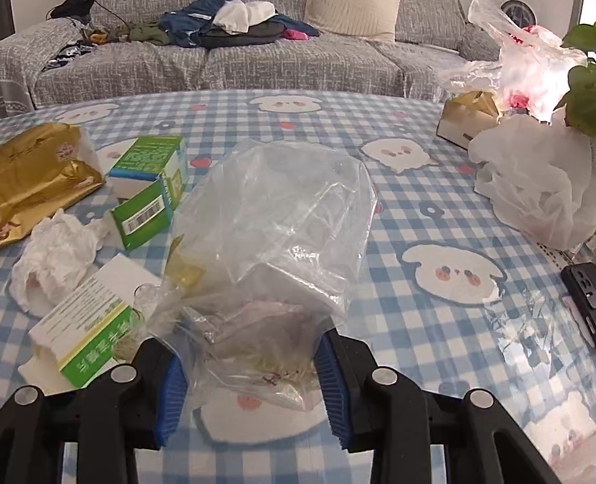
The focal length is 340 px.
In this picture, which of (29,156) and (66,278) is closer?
(66,278)

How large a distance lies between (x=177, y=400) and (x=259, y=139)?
363 millimetres

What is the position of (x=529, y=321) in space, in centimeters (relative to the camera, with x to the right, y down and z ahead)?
(20.7, 7.1, 23.9)

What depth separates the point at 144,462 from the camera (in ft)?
0.467

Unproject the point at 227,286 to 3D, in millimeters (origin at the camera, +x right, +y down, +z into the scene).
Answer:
(-18, 12, 85)

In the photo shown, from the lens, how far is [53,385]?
15.1 cm

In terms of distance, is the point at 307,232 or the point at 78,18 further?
the point at 78,18

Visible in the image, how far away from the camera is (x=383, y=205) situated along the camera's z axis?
0.327 meters

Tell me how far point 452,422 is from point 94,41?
1.589m

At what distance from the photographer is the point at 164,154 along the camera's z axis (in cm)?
27.0

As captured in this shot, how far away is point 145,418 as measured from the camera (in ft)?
0.201

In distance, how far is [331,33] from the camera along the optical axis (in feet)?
4.071

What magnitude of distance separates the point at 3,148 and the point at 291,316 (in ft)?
1.082

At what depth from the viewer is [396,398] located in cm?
6.8

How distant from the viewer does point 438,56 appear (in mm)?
1254

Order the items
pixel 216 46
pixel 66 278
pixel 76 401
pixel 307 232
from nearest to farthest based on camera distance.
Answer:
pixel 76 401 < pixel 307 232 < pixel 66 278 < pixel 216 46

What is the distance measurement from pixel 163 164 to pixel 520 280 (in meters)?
0.345

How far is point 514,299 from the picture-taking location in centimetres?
25.5

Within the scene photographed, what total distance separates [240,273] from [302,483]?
0.140m

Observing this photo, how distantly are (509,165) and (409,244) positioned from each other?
199mm

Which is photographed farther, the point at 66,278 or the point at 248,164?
the point at 66,278

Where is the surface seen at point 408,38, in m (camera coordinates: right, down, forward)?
(0.583, -0.994, 1.380)

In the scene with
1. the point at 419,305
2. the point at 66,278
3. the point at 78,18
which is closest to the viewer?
the point at 66,278
